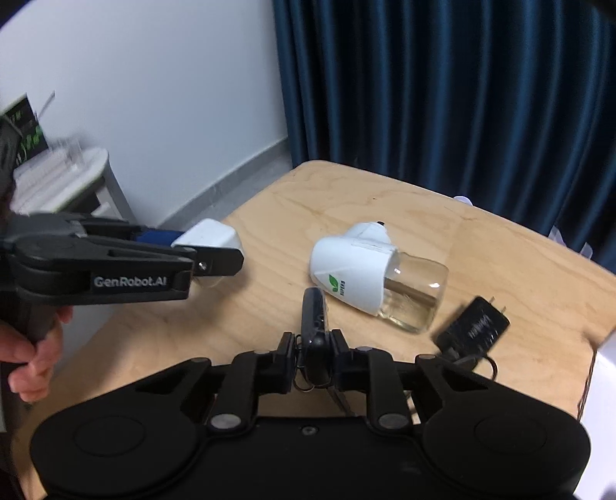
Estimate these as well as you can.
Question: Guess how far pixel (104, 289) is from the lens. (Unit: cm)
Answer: About 9.6 cm

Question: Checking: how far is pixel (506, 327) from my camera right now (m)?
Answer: About 0.167 m

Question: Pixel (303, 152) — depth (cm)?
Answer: About 104.3 cm

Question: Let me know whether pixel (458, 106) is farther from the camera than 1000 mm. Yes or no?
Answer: No

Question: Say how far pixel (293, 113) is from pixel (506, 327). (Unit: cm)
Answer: About 98.5 cm

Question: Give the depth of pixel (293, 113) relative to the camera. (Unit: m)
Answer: About 0.922 m

